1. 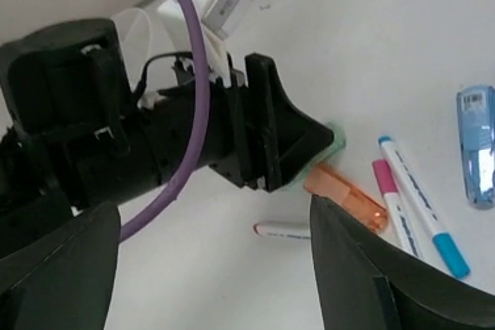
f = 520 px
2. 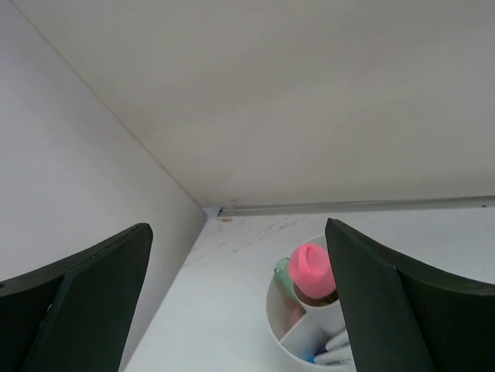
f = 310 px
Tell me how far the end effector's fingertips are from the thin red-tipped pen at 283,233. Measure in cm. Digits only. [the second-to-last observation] 31.8
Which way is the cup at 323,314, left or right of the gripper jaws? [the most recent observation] right
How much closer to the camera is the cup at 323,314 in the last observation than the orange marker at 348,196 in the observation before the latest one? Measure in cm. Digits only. 12.8
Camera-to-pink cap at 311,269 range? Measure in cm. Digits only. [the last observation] 27.5
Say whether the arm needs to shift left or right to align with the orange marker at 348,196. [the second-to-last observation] right
